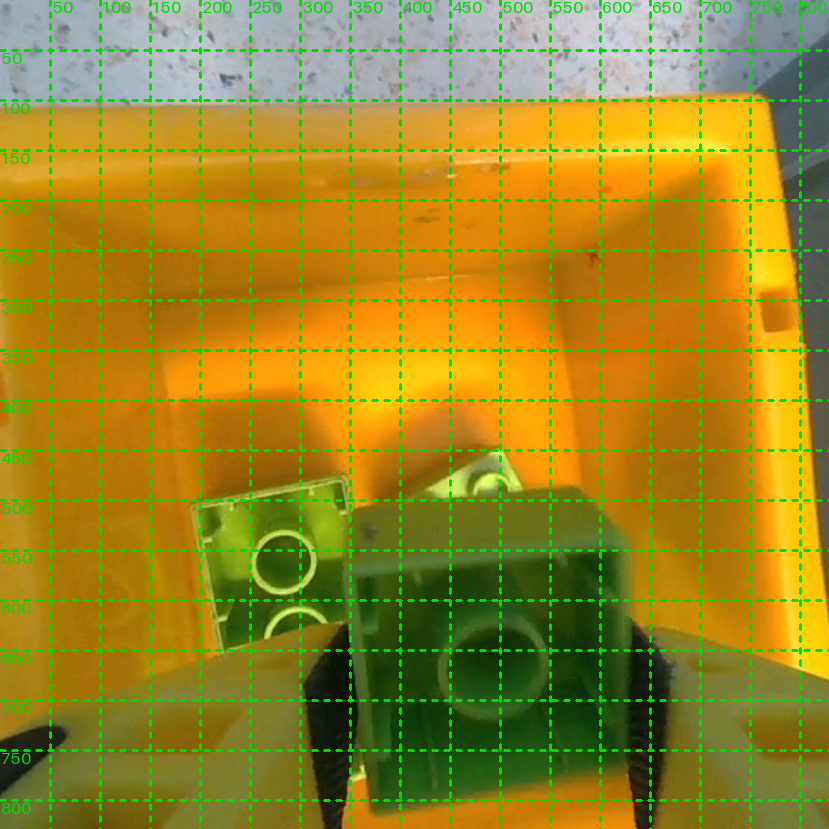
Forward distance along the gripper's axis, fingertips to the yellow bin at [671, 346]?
About 5.2 centimetres

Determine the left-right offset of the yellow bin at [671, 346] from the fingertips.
3.4 centimetres to the right

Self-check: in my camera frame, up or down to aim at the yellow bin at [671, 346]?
Up

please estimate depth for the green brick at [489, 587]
About 8.8 centimetres

